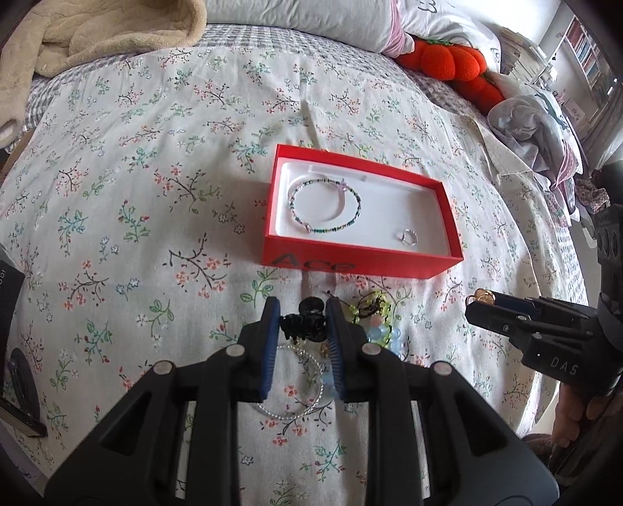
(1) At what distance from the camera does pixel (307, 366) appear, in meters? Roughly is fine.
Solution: 0.18 m.
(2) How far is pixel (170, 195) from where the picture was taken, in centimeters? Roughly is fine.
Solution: 21 cm.
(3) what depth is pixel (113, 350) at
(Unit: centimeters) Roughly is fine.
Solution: 14 cm.
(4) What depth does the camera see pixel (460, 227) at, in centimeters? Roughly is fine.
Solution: 29 cm.
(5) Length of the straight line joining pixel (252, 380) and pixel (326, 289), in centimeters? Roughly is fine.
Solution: 14 cm.
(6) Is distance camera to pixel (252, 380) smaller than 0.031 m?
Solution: No.
